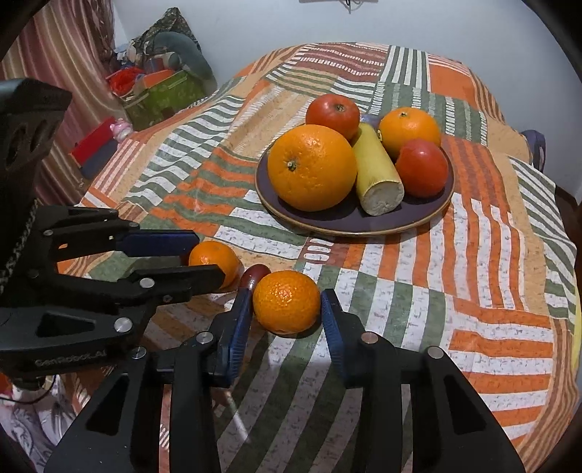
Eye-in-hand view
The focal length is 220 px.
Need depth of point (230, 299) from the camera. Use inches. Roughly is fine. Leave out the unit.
6

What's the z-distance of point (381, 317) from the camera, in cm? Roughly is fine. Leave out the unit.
11

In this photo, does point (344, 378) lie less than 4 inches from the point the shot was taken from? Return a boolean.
true

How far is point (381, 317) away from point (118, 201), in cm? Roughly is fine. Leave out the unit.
37

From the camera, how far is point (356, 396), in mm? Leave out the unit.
88

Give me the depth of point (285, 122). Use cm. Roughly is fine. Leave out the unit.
29

